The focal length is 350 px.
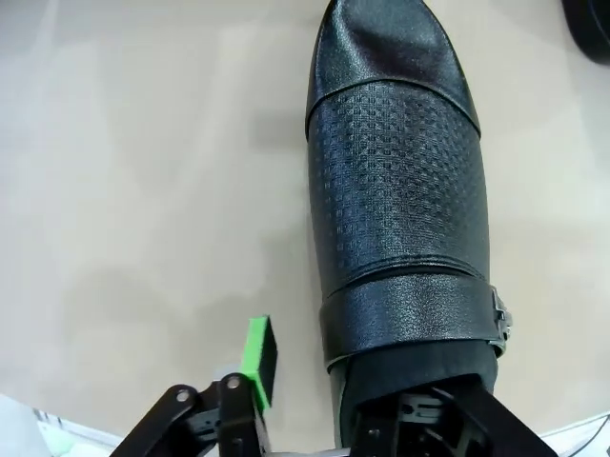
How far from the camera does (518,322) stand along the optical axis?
201 millimetres

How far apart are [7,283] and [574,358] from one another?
0.45 metres

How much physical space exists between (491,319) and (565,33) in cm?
20.6

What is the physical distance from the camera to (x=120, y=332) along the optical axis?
199 mm

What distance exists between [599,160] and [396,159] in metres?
0.18

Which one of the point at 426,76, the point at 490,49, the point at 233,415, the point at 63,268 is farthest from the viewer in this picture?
the point at 63,268

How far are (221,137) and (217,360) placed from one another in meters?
0.13

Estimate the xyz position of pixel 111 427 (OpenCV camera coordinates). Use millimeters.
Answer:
(-157, 156, 218)

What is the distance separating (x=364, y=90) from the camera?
5.12 inches

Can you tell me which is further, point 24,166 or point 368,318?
point 24,166

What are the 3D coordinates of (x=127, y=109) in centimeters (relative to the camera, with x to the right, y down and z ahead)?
(-10.0, -7.0, 16.8)

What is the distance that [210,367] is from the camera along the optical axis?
0.20m

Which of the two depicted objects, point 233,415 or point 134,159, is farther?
point 134,159

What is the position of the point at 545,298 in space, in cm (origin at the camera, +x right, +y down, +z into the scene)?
(16.7, 4.5, 19.8)

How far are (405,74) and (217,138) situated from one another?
0.10 meters

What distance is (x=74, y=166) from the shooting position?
6.87 inches

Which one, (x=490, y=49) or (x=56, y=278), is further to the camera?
(x=56, y=278)

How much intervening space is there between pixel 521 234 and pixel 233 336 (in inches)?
7.43

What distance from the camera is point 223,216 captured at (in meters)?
0.18

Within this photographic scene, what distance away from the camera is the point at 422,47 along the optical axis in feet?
0.44

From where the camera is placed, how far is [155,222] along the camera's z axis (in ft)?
0.60

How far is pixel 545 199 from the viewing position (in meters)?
0.18

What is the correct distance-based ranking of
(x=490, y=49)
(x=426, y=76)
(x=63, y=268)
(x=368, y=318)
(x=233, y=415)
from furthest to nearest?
1. (x=63, y=268)
2. (x=490, y=49)
3. (x=426, y=76)
4. (x=368, y=318)
5. (x=233, y=415)
